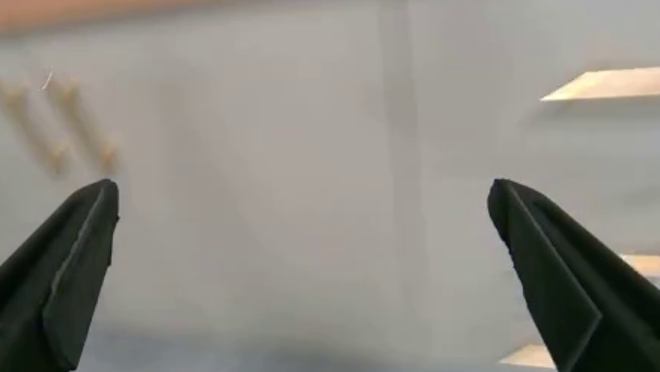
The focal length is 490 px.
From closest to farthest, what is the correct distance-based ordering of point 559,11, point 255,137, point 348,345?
point 559,11
point 255,137
point 348,345

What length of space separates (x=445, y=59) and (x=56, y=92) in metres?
0.421

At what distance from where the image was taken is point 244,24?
444mm

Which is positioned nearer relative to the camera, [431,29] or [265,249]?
[431,29]

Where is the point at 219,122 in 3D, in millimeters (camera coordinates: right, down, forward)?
(-122, -68, 526)

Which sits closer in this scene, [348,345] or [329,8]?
[329,8]

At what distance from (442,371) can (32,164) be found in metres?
0.680

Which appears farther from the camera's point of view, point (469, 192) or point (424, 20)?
point (469, 192)

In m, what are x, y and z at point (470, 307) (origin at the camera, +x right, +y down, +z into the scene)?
(0.181, 0.161, 0.663)

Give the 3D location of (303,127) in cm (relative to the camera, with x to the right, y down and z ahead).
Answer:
(-2.9, -6.0, 51.2)

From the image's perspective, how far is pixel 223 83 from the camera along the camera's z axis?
49.1 cm

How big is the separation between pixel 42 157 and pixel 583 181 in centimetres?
63.2

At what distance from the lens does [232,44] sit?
459 mm

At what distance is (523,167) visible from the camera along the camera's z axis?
0.503 metres

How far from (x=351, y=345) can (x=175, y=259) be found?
0.311m

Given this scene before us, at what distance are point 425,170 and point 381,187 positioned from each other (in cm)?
5.1

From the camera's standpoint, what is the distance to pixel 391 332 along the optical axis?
736 millimetres

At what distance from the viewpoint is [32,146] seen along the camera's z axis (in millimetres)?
598

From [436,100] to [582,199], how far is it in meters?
0.185

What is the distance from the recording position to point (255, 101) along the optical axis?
0.500 m

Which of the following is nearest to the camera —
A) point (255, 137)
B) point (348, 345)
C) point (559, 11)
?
point (559, 11)

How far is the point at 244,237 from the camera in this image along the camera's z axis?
0.649 m

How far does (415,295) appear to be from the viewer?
26.27 inches
